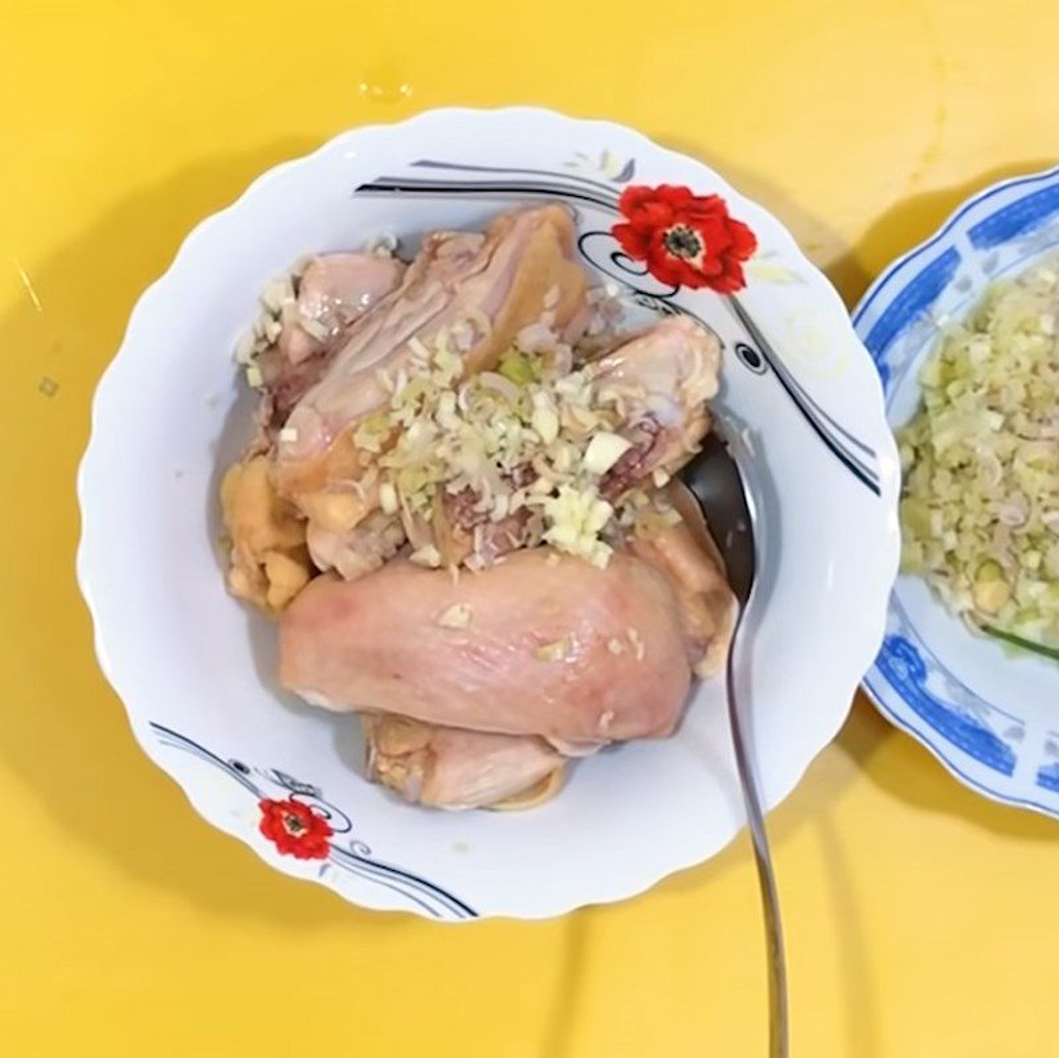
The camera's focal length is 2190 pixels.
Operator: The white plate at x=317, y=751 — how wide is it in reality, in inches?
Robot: Around 8.7 in, I'd say.
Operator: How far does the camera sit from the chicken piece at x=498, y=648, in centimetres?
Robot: About 58.7 cm from the camera.
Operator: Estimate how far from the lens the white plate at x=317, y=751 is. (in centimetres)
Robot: Its depth is about 62.7 cm.
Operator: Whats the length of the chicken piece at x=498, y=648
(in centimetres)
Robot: My estimate is 10.9 cm.
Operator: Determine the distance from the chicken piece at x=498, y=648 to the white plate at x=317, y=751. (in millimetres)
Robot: My estimate is 73 mm.
